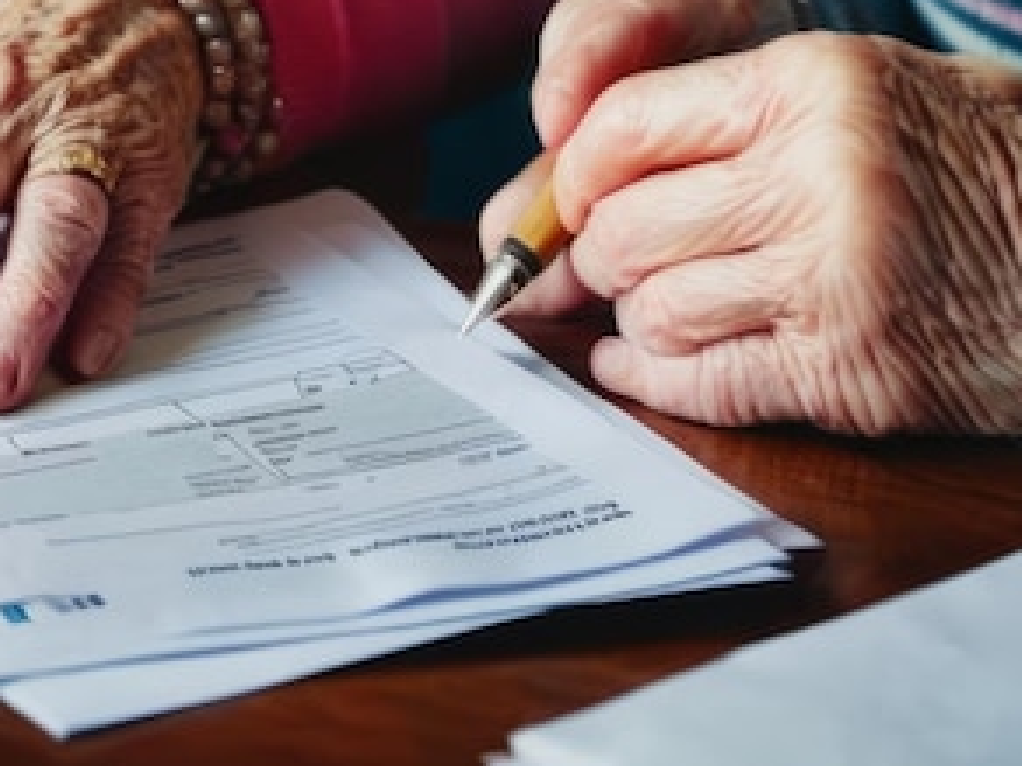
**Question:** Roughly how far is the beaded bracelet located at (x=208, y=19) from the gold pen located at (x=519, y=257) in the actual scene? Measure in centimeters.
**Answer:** 9.1cm

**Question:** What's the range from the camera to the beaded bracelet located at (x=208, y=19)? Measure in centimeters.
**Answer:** 68.7cm

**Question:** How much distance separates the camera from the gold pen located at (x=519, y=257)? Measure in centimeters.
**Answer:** 62.0cm

